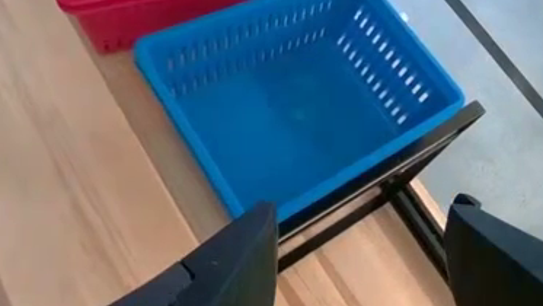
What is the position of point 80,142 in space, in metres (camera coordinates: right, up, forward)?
(-0.167, 0.010, 0.440)

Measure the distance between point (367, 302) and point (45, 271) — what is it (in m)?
0.27

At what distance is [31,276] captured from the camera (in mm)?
387

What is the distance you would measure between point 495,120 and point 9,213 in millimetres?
1615

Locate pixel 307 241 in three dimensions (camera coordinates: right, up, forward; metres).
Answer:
(0.035, -0.081, 0.438)

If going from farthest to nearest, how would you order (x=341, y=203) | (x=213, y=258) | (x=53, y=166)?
(x=53, y=166) → (x=341, y=203) → (x=213, y=258)

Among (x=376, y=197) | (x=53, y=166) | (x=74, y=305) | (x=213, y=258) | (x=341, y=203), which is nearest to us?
(x=213, y=258)

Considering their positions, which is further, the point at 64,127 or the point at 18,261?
the point at 64,127

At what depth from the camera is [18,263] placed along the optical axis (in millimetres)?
389

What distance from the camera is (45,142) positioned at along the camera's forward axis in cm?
43.4

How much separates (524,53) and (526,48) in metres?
0.03

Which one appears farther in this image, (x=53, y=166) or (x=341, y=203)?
(x=53, y=166)

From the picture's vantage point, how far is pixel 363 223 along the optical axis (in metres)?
0.46

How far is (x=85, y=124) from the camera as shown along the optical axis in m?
0.45

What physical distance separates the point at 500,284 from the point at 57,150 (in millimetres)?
420

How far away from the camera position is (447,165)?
151.5cm

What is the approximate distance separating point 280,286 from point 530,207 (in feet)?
4.57

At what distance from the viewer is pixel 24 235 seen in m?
0.40

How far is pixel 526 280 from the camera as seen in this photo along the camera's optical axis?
2.69 inches

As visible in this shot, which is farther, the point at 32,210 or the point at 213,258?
the point at 32,210

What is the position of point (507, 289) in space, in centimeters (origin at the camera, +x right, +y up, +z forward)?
(3.9, -2.2, 7.4)

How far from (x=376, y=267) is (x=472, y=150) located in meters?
1.27

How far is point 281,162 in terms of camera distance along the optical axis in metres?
0.32
